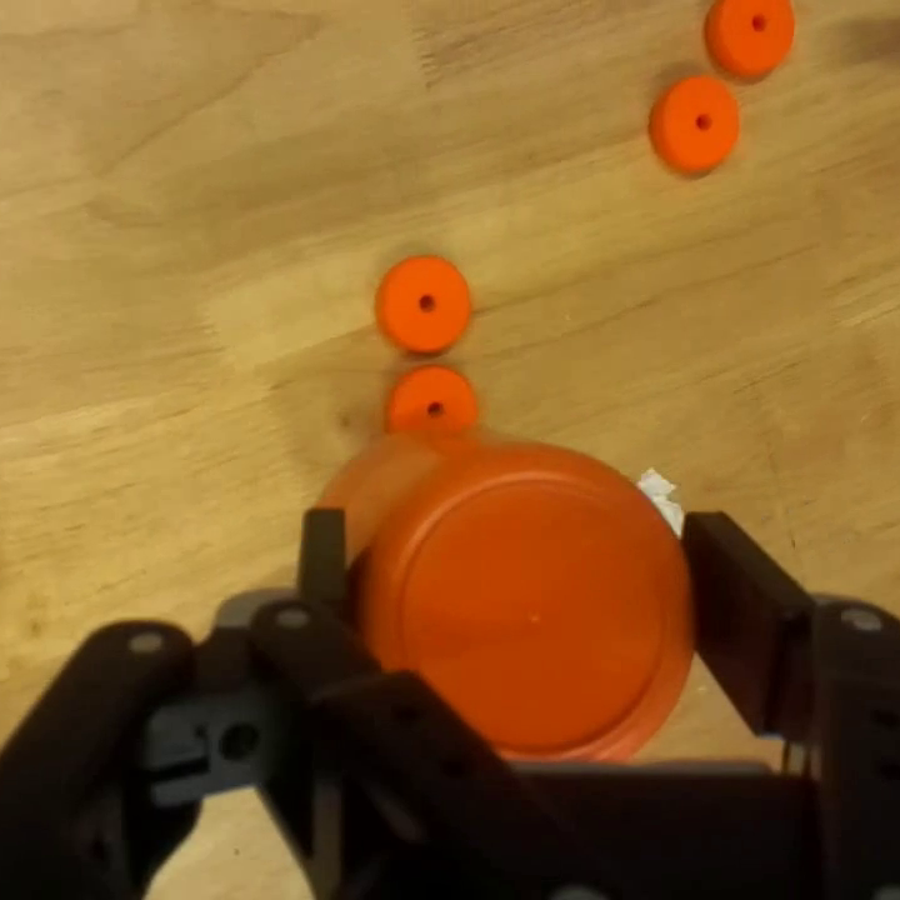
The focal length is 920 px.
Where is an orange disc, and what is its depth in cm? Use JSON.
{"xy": [421, 298], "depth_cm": 36.0}
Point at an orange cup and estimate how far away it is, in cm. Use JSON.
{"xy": [516, 558], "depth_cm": 15.0}
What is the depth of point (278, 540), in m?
0.363
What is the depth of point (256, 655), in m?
0.117
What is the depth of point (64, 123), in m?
0.325
